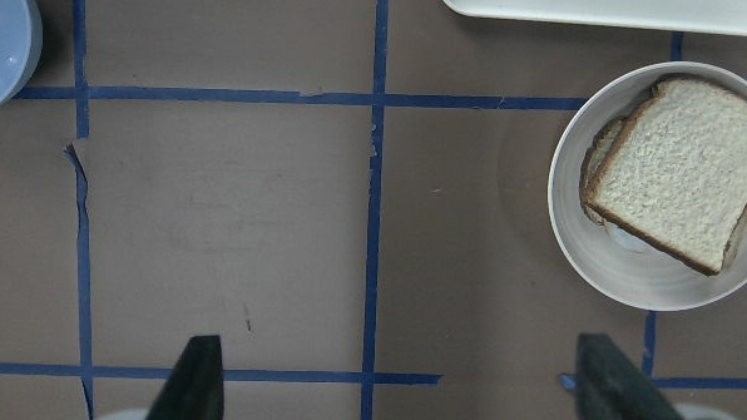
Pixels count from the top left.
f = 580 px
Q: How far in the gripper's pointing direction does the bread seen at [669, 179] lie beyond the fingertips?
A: around 28.7 centimeters
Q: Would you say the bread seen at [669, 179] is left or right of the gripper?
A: right
